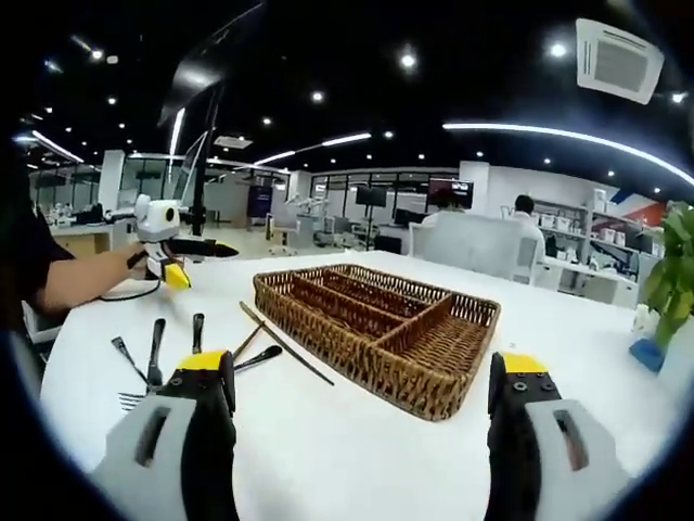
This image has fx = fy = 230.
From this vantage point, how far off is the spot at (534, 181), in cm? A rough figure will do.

It's 354 cm away.

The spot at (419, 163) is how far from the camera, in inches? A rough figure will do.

The depth is 201 in.

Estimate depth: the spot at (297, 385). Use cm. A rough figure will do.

Somewhere near 19 cm.

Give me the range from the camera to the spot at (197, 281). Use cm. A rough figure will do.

That's 41 cm.

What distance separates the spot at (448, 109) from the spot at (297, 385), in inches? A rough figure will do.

155 in or so.

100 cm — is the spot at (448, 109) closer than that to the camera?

No

